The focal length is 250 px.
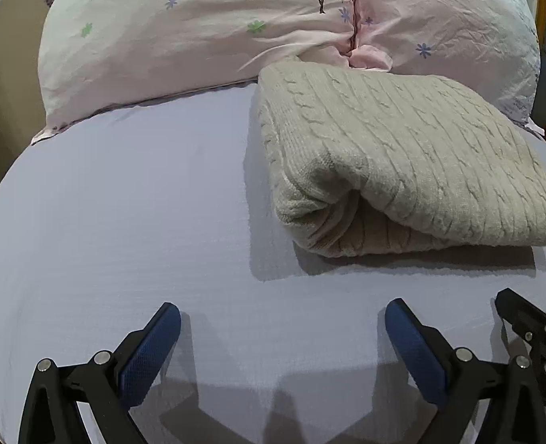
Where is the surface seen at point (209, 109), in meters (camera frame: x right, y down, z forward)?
(-0.070, -0.124, 0.247)

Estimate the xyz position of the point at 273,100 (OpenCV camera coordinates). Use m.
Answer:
(0.000, -0.073, 0.136)

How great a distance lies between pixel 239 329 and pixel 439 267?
0.398ft

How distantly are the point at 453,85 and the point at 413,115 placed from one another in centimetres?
11.4

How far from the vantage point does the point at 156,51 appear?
0.24m

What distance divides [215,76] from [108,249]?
248mm

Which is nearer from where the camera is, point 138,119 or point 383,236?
point 383,236

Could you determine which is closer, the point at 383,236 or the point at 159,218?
the point at 383,236

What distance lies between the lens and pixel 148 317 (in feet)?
0.37

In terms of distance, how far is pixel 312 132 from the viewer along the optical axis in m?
0.10

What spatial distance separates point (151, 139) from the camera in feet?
0.72

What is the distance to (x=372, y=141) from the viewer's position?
98 mm

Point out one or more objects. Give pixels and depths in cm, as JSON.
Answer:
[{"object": "lavender bedsheet", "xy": [124, 222], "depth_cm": 15.6}]

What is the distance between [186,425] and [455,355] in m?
0.12

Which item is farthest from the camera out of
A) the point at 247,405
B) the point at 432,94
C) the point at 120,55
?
the point at 120,55

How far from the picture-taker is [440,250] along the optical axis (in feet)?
0.43

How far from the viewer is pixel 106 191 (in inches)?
7.07

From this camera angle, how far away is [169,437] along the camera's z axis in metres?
0.07
